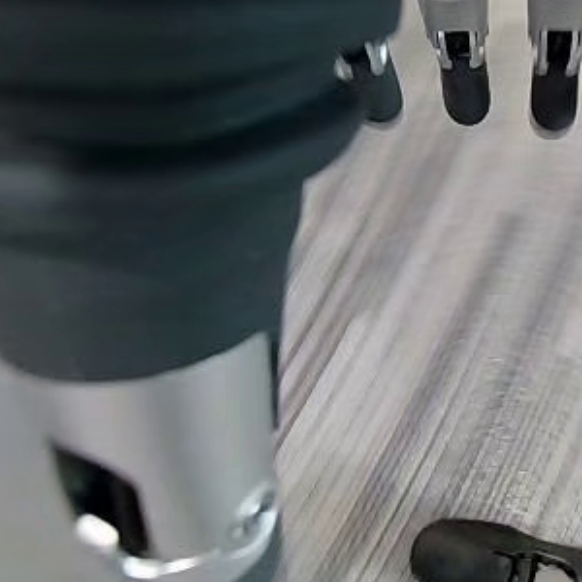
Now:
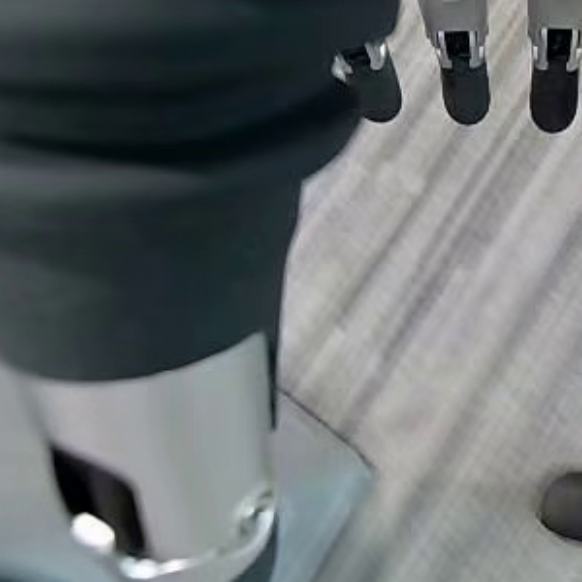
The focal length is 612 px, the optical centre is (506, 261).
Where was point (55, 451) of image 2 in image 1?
on the gripper
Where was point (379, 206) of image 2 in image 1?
hidden
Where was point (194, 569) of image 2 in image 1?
on the gripper
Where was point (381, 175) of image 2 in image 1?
hidden
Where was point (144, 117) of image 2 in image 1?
on the gripper
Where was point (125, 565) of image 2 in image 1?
on the gripper
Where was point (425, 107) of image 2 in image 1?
hidden
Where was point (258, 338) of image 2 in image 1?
on the gripper
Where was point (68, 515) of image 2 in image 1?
on the gripper
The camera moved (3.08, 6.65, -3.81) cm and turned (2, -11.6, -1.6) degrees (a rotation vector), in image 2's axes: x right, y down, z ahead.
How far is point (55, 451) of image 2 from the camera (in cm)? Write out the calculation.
Match in image 1: it moves with the camera, so can't triangulate
Depth by eye ≈ 7.0 cm
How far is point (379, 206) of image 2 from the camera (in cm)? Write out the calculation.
Match in image 1: hidden, so can't triangulate
Depth by eye ≈ 72.2 cm
